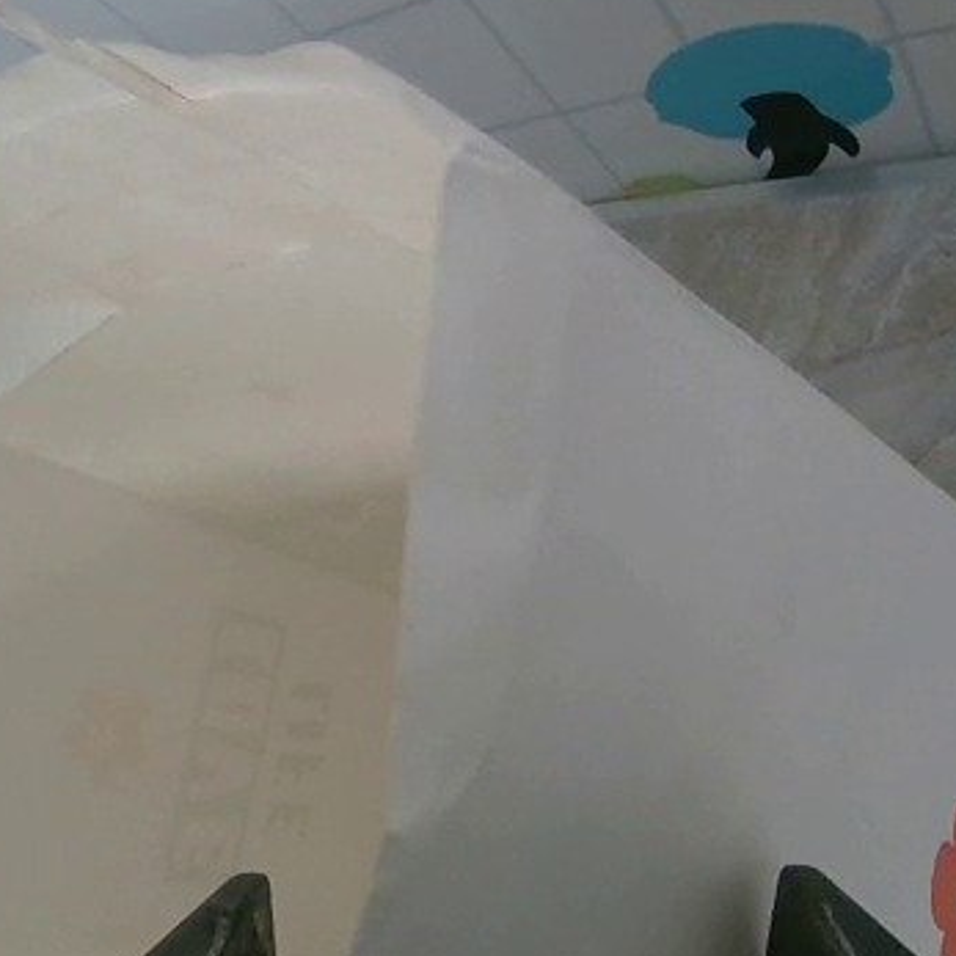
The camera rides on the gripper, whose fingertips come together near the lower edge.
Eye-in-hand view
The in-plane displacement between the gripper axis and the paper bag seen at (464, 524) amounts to 5 millimeters left and 37 millimeters up.
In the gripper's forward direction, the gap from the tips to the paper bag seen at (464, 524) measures 5 millimeters.
